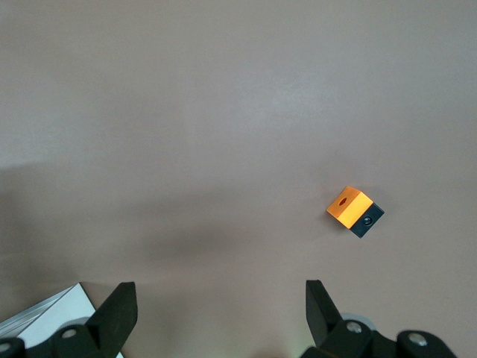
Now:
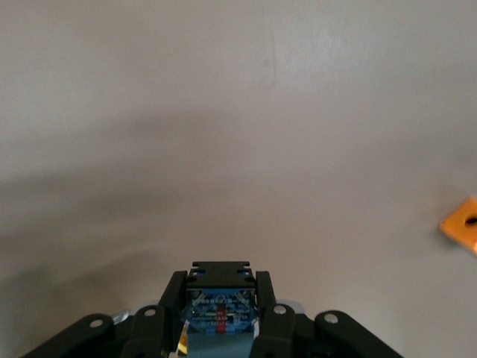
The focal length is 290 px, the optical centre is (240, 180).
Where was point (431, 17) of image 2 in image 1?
[288, 55]
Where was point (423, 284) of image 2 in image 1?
[324, 263]
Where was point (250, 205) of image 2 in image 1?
[172, 192]
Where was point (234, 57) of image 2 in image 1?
[155, 86]
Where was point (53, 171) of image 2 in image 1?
[32, 167]
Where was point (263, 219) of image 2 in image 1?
[183, 204]
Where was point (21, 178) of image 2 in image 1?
[11, 172]
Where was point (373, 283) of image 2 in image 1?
[279, 260]
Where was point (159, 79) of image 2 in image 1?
[105, 102]
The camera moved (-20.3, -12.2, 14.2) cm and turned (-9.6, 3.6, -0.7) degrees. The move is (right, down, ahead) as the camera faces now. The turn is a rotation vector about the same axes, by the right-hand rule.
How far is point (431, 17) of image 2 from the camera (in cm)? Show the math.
Match in image 1: (288, 55)
Lens distortion: small
Without the rotation = (288, 55) rotated by (9.6, -3.6, 0.7) degrees = (275, -6)
Disparity in x = 275 - 431 = -156 px
Pixels from centre = 275 - 240 = 35 px
Depth = (focal length · move right - pixels from centre · move ahead) / disparity = (290 · (-20.3) - 35 · 14.2) / (-156) = (-5887 - 497) / (-156) = -6384 / (-156) = 40.9 cm
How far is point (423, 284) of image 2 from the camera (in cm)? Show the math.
Match in image 1: (324, 263)
Lens distortion: small
Without the rotation = (324, 263) rotated by (9.6, -3.6, 0.7) degrees = (301, 212)
Disparity in x = 301 - 423 = -122 px
Pixels from centre = 301 - 240 = 61 px
Depth = (focal length · move right - pixels from centre · move ahead) / disparity = (290 · (-20.3) - 61 · 14.2) / (-122) = (-5887 - 866.2) / (-122) = -6753.2 / (-122) = 55.4 cm
